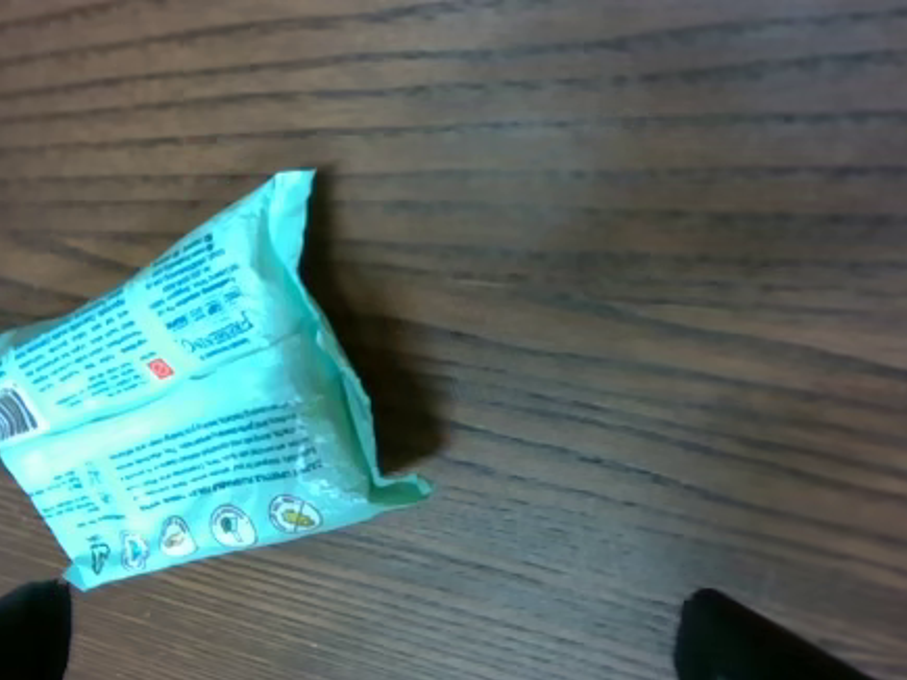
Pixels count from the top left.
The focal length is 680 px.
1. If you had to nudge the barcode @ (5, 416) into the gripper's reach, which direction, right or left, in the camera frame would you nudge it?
right
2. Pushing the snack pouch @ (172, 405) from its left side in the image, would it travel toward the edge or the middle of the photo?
the middle
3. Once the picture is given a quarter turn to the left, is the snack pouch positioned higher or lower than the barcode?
higher
